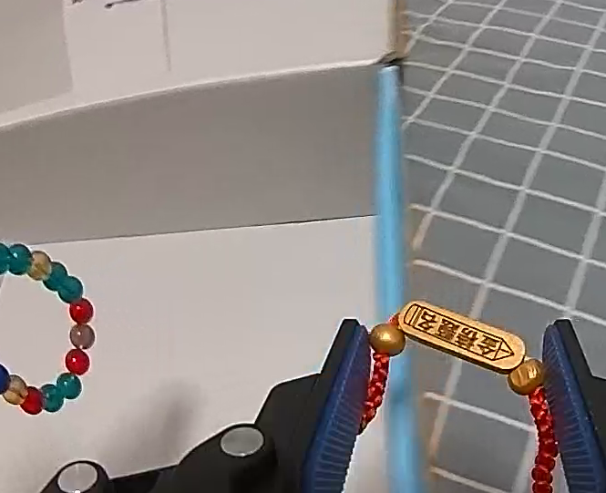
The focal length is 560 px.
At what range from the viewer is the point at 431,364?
288 millimetres

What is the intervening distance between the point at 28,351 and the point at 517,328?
1.071 ft

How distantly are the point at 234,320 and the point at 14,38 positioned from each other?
0.327 m

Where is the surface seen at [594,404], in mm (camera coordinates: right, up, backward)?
(45, -26, -78)

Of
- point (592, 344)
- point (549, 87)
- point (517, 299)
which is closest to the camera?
point (592, 344)

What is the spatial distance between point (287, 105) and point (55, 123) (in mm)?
143

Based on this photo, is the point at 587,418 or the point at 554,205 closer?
the point at 587,418

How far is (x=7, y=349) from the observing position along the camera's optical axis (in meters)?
0.372

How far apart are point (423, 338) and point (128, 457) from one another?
251mm

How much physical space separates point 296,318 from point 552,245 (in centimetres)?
15.6

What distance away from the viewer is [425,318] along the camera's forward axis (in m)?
0.122

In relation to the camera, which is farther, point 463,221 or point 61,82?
point 61,82

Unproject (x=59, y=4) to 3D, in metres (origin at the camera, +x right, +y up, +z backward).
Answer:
(-0.261, 0.228, -0.495)

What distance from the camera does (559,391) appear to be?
91 millimetres

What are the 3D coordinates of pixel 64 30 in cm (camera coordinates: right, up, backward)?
(-25.6, 20.5, -50.8)

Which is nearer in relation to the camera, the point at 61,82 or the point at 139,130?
the point at 139,130

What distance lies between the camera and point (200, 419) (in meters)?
0.307

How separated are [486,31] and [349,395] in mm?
441

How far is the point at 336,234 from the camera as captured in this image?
0.351 m

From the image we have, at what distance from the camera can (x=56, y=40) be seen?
0.498 meters

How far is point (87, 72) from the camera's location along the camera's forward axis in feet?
1.714

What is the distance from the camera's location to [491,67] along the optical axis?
0.419m

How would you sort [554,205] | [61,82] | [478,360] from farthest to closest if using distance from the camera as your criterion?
[61,82]
[554,205]
[478,360]
